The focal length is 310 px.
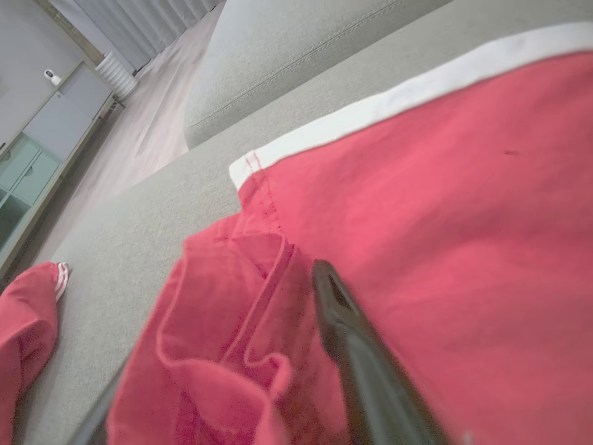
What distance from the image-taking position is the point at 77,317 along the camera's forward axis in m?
0.265

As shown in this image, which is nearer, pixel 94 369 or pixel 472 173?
pixel 472 173

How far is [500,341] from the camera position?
0.248 feet

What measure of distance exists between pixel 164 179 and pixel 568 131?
352mm

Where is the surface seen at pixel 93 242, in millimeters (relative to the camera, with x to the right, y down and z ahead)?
(-260, 25, 360)

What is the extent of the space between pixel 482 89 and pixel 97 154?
285.2 centimetres

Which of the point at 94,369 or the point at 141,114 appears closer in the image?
the point at 94,369

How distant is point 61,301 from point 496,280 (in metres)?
0.394

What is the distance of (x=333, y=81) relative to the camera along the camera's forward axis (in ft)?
0.890

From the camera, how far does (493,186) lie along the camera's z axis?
3.49 inches

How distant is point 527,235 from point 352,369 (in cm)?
5.6

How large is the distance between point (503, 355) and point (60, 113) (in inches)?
115.01

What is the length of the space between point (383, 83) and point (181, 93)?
81.83 inches

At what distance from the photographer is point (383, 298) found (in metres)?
0.093

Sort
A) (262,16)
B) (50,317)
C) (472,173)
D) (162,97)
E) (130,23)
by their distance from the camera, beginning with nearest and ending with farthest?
1. (472,173)
2. (50,317)
3. (262,16)
4. (162,97)
5. (130,23)

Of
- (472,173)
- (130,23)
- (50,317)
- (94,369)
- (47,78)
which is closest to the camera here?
(472,173)

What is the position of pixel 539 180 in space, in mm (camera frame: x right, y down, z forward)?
(61, -10, 84)

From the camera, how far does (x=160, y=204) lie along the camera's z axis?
0.306m

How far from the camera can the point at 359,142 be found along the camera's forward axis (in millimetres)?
122

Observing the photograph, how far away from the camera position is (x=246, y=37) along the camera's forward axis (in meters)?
0.541

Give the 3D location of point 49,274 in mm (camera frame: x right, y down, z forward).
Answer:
(-290, 60, 318)

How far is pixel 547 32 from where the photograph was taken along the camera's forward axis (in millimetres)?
110

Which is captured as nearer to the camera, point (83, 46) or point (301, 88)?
point (301, 88)
